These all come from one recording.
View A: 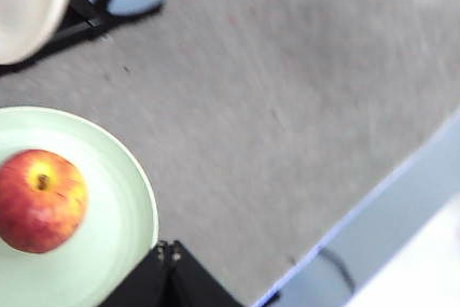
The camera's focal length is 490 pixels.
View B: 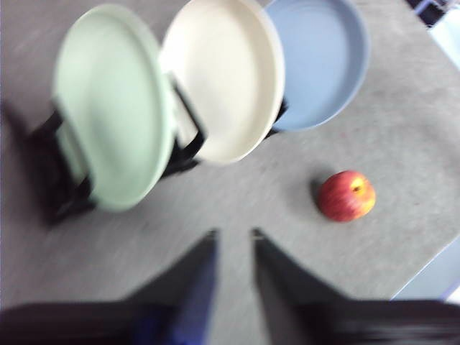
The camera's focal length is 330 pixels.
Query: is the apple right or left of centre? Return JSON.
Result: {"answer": "right"}
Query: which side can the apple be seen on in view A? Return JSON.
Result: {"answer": "left"}
